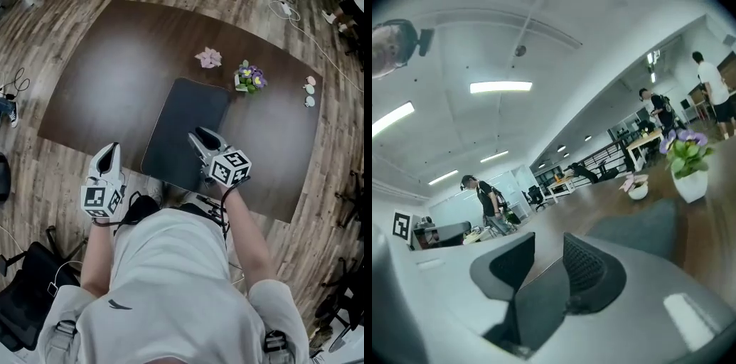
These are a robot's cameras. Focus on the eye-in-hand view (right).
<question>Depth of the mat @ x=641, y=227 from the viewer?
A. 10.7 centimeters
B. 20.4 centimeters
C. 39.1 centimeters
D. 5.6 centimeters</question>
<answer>B</answer>
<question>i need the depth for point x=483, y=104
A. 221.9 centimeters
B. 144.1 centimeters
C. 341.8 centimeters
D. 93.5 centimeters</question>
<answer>A</answer>
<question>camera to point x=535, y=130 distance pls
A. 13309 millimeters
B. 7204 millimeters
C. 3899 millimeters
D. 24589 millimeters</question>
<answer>C</answer>
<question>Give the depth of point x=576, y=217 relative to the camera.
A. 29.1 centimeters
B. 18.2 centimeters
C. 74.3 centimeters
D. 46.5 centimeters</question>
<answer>D</answer>
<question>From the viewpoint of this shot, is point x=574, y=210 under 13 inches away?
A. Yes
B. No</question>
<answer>B</answer>
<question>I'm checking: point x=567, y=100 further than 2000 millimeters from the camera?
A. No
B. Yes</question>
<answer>B</answer>
